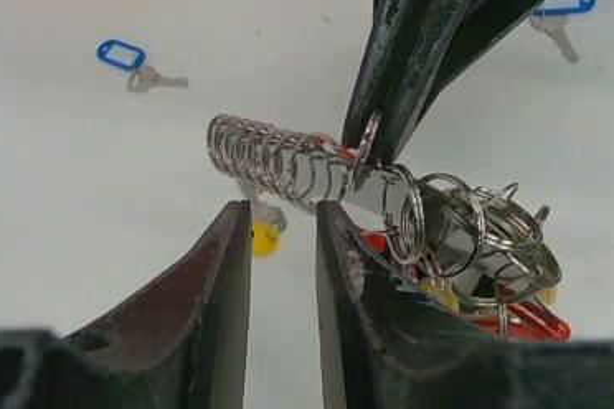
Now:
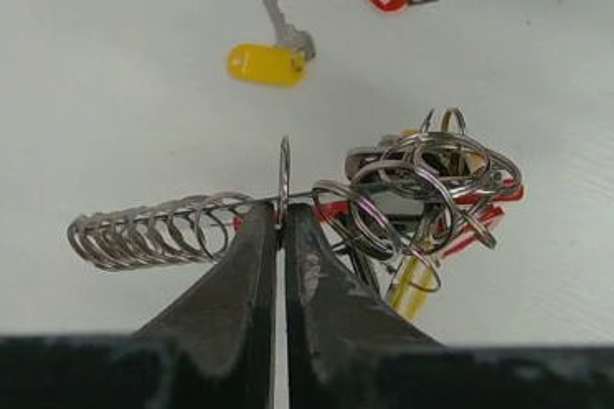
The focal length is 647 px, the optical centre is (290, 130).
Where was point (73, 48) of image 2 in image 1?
[69, 238]
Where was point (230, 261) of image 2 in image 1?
on the gripper
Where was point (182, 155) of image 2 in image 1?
hidden
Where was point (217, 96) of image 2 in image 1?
hidden
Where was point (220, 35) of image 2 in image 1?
[202, 216]
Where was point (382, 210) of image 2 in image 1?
moved
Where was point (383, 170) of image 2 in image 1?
moved
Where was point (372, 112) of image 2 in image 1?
hidden
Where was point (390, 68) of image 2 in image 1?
hidden
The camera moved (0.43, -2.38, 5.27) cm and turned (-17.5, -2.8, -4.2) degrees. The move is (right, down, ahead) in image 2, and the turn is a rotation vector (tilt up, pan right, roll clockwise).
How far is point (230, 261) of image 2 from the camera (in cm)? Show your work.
Same point in image 1: it moves with the camera, so can't triangulate
Depth ≈ 10.5 cm
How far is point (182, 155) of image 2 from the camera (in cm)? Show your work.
Same point in image 1: hidden, so can't triangulate
Depth ≈ 38.3 cm
